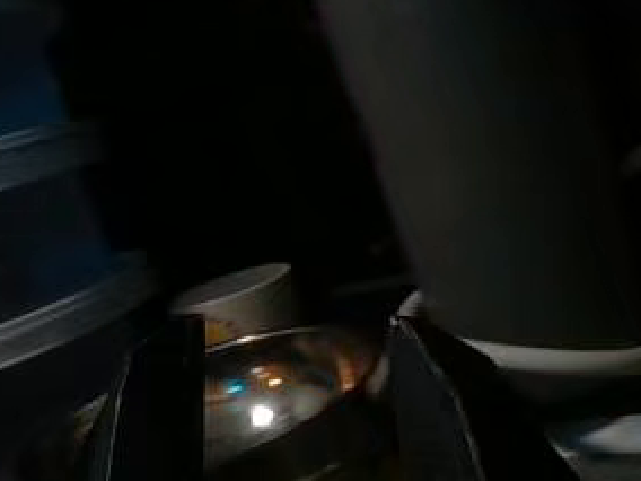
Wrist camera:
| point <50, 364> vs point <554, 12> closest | point <554, 12> |
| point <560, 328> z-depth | 46 centimeters |
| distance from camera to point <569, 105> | 45 centimeters |
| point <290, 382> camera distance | 41 centimeters |
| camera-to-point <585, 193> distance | 46 centimeters |
